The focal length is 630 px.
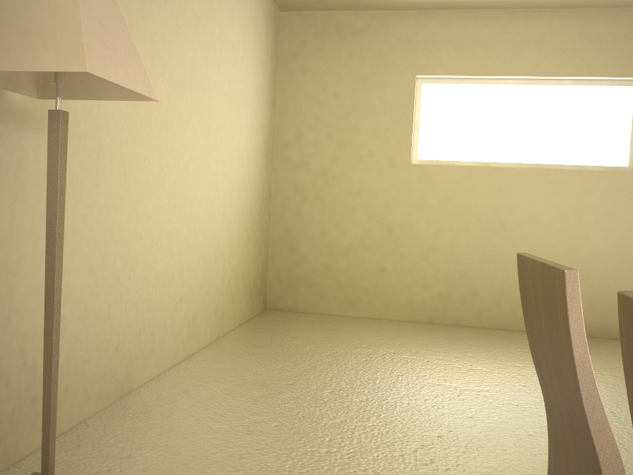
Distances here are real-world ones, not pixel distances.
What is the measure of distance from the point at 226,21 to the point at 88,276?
2.52m

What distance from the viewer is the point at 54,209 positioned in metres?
2.08

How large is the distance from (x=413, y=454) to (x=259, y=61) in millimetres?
3880

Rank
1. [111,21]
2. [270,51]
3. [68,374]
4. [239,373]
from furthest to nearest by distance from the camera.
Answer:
1. [270,51]
2. [239,373]
3. [68,374]
4. [111,21]

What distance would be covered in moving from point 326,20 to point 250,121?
1.49 meters

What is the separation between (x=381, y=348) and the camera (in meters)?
4.91

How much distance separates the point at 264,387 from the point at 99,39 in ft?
7.70

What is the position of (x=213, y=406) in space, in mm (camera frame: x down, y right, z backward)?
(893, -546, -3301)

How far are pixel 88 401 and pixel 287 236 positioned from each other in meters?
3.50

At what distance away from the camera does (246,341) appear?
4887mm

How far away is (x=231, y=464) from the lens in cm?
259

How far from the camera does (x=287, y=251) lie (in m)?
6.31

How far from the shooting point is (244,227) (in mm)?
5428

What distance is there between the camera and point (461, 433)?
3.12 metres

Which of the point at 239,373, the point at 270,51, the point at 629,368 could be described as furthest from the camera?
the point at 270,51

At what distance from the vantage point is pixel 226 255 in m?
4.97

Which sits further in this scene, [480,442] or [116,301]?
[116,301]

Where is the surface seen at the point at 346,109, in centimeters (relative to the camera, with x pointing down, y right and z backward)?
(-125, 30, -615)

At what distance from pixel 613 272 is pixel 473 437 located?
3.42 metres

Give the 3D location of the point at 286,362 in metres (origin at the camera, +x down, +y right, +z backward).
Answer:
(0.86, -0.21, -4.30)

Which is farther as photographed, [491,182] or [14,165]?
[491,182]

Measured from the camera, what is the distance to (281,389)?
3.66 meters

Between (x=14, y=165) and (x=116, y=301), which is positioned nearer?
(x=14, y=165)
